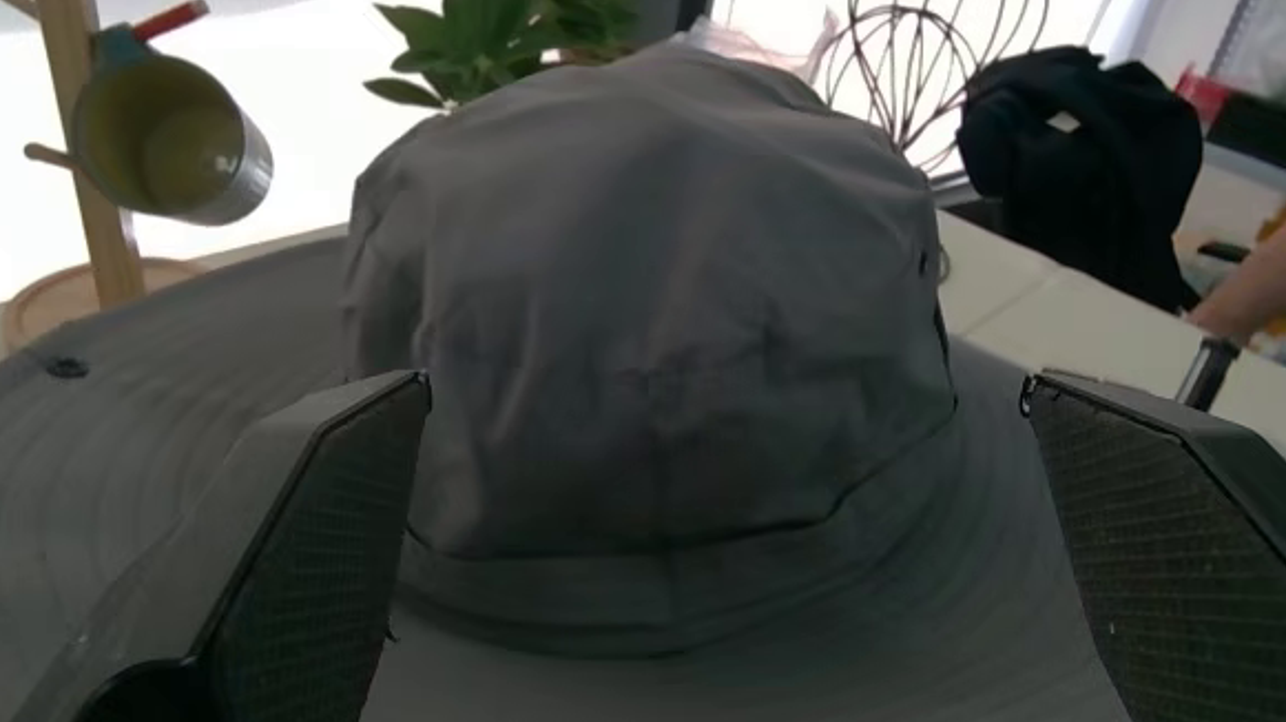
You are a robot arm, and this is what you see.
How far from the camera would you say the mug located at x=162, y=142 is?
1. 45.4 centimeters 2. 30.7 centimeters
1.
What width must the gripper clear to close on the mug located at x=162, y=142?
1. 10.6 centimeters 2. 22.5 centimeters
1.
